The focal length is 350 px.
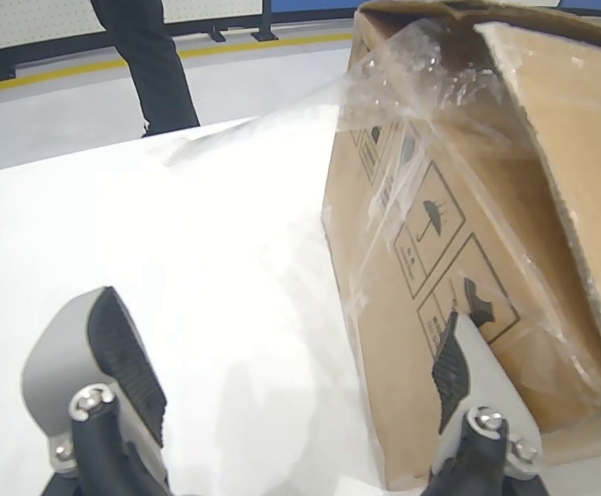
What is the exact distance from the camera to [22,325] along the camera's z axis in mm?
232

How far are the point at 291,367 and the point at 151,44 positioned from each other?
103.4 cm

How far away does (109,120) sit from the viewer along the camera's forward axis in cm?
156.6

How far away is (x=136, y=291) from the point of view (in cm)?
26.0

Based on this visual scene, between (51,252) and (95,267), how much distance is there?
44 millimetres

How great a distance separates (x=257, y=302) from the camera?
0.262m

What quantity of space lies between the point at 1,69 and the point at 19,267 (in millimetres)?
2139

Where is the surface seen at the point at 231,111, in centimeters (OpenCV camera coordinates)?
(-32.5, -63.8, 171.4)

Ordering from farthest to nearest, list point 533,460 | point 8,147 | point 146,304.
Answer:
point 8,147
point 146,304
point 533,460

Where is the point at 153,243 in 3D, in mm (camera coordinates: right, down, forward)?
(-125, -4, 292)

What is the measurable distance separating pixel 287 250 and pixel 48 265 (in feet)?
0.639

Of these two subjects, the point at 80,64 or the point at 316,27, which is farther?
the point at 316,27

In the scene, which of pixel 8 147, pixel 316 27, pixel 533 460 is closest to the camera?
pixel 533 460

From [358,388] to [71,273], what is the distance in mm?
238

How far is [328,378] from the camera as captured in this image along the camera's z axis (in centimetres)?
22.7

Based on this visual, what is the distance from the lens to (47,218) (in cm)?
30.1

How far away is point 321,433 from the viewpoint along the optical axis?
20.3cm

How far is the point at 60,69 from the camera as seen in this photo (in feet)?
5.973

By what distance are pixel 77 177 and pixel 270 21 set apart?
7.792 ft

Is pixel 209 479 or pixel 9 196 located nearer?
pixel 209 479

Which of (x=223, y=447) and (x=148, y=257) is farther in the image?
(x=148, y=257)

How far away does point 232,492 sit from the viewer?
0.177 m

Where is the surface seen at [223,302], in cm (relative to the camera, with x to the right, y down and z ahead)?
(-5.8, 4.2, 26.0)
